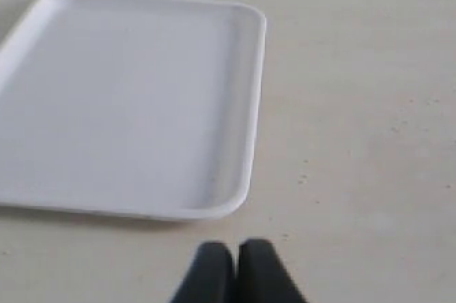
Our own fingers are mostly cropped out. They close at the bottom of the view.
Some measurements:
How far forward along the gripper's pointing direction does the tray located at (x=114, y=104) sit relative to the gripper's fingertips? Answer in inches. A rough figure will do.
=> 13
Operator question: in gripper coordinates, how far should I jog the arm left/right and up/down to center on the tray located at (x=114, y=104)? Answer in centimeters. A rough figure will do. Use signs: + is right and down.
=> [-8, 9]
